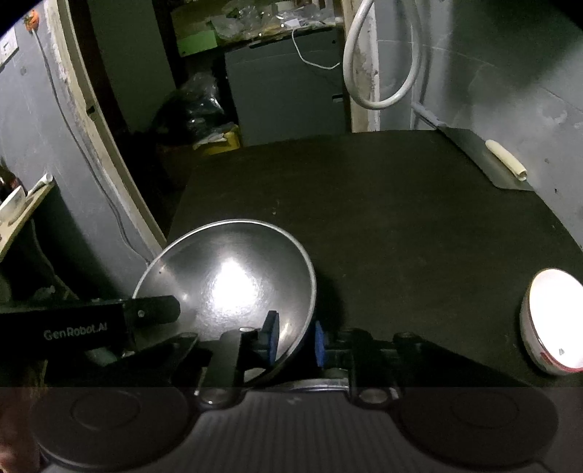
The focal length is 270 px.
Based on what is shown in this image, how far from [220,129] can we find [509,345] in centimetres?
160.6

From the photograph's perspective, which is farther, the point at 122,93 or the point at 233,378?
the point at 122,93

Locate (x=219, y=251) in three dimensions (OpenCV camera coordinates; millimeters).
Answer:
(-57, 0, 197)

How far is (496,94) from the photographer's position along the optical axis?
0.277 metres

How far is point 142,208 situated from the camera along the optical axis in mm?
781

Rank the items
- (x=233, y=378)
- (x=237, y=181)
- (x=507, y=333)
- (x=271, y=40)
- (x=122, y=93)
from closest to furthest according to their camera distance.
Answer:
1. (x=233, y=378)
2. (x=507, y=333)
3. (x=237, y=181)
4. (x=271, y=40)
5. (x=122, y=93)

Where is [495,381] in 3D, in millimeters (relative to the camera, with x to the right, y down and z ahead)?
(53, 34, 50)

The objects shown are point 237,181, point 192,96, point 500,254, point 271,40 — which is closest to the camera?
point 500,254

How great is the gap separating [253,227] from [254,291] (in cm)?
4.5

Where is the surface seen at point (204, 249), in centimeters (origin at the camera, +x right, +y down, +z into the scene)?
(-6.7, -0.2, 19.5)

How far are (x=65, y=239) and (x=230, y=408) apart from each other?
3.646 feet

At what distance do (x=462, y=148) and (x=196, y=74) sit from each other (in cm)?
166.3

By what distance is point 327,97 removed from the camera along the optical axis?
905mm

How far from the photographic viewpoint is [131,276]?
955 millimetres

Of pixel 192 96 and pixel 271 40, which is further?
pixel 192 96

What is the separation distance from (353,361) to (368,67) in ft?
2.211

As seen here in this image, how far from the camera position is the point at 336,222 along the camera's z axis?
0.862ft

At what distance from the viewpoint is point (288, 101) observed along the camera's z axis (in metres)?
0.911

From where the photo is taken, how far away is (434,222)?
24.5cm

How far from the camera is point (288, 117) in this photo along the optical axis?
96.3 cm

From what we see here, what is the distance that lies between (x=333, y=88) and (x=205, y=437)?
1.076 m

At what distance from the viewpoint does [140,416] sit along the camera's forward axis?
0.138 ft

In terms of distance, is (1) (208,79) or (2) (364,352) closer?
(2) (364,352)
